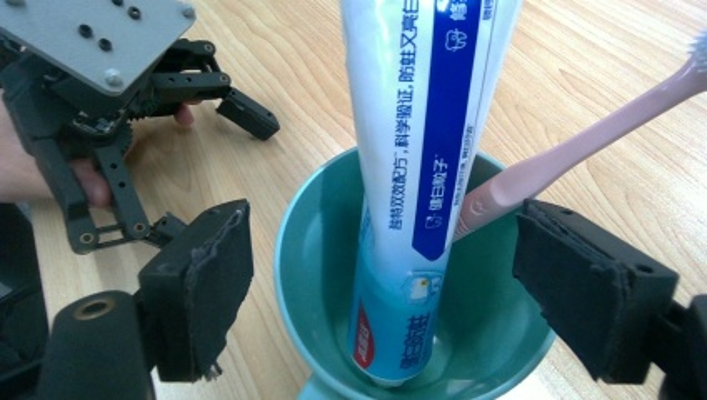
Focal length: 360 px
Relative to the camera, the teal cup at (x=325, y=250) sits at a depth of 0.144m.
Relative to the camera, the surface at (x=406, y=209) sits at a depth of 0.100m.
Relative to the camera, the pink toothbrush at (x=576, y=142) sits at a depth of 0.096m.
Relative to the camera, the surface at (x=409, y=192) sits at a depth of 0.097m.
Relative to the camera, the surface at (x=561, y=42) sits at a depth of 0.294m.
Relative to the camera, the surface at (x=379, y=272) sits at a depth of 0.114m.
